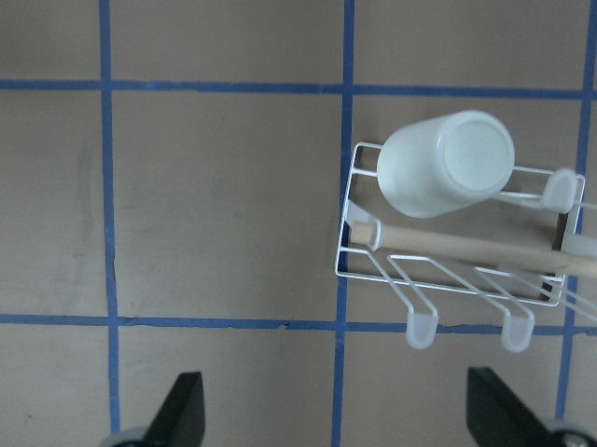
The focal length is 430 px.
For this image, determine the depth of the cup. In millimeters, please.

The camera is separated from the cup by 269mm.

State the lateral offset of the cup with respect to the gripper tips. In millimeters, please.

The left-right offset of the cup with respect to the end effector is 76mm right.

Find the gripper-frame vertical offset from the pointing axis to the cup. In millimeters, please.

In the wrist camera image, the vertical offset of the cup from the gripper's pointing line is 81mm up.

